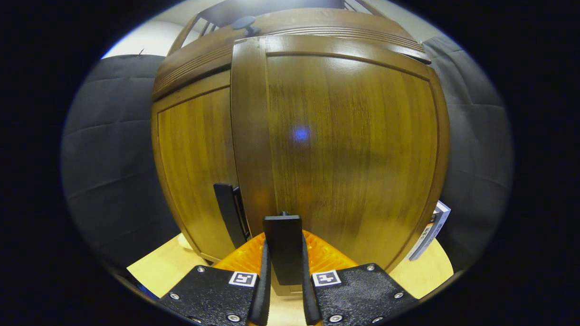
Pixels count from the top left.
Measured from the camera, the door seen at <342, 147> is 14.7 centimeters away.
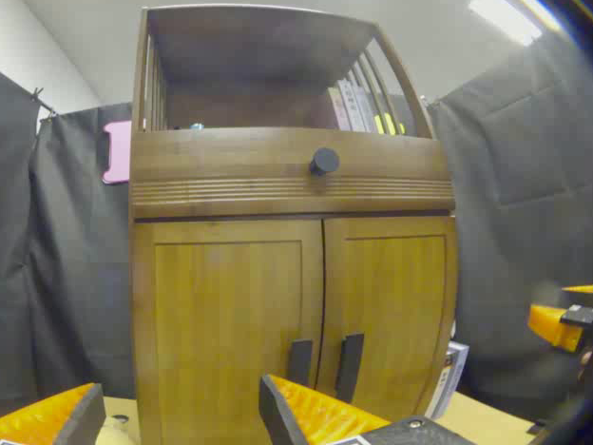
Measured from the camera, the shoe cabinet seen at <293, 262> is 52.3 centimeters away.
